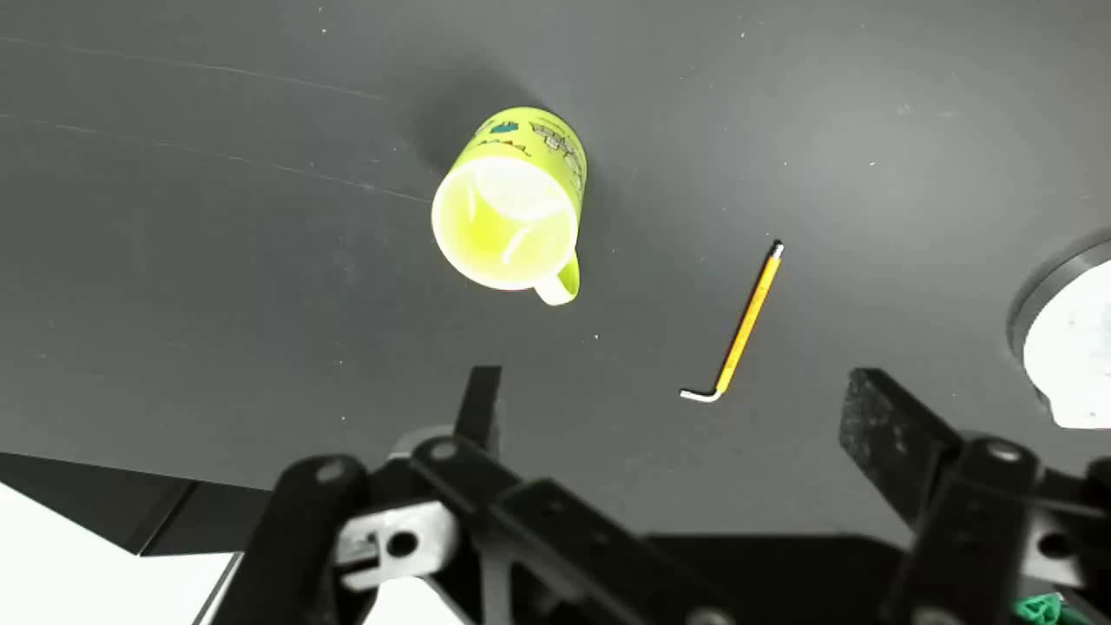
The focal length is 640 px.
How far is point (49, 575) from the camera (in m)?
1.074
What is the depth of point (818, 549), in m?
0.093
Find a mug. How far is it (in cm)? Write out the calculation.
Position in the image: (507, 202)
Edges: (502, 289), (514, 107)
Size in pixels = √((514 − 502)² + (289 − 107)²) = 182 px
Physical size ≈ 12.2 cm
Depth = focal length × physical size ÷ size in pixels = 640 × 12.2 ÷ 182 = 42.9 cm
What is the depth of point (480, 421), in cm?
12.8
